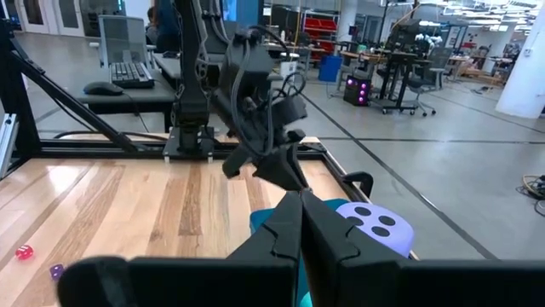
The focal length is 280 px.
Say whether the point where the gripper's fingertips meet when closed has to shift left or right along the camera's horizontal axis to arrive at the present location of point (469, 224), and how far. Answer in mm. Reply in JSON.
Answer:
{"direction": "right", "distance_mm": 1435}

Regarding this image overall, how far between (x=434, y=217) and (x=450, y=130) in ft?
8.708

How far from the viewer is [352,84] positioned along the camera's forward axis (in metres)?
4.746

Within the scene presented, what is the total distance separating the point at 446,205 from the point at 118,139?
2410 mm

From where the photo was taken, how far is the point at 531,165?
3200 millimetres

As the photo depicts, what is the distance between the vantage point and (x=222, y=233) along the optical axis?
0.481m

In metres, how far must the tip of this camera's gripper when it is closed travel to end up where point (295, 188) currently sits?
0.297

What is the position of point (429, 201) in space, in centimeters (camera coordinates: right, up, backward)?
(128.2, -38.7, -225.2)

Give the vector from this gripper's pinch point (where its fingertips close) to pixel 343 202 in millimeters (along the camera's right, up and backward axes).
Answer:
(116, -68, -386)

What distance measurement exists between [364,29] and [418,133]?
2527 millimetres

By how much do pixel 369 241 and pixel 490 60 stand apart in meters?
6.847

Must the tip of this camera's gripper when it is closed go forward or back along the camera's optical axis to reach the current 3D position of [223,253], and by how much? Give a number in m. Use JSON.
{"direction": "forward", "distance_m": 0.329}

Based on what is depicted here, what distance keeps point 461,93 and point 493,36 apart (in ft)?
3.937

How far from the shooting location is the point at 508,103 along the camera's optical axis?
4.688 m

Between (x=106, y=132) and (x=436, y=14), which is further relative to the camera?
(x=436, y=14)

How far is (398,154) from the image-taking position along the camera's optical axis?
3.080m

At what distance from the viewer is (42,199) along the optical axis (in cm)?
51.3

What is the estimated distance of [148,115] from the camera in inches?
40.21

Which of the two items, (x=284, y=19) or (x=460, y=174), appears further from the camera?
(x=284, y=19)

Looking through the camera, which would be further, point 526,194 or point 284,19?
point 284,19

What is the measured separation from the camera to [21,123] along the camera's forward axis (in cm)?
60.9

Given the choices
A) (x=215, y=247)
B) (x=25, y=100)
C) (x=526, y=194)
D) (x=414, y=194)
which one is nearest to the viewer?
(x=215, y=247)

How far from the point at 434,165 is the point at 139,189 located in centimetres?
310.1

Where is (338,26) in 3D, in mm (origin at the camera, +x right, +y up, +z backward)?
(1248, 2433, -5259)

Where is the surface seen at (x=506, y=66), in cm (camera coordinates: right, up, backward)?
(437.4, 165.5, -513.8)

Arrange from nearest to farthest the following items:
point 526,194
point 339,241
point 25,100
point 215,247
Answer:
1. point 339,241
2. point 215,247
3. point 25,100
4. point 526,194

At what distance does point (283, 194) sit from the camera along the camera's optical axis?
0.614 m
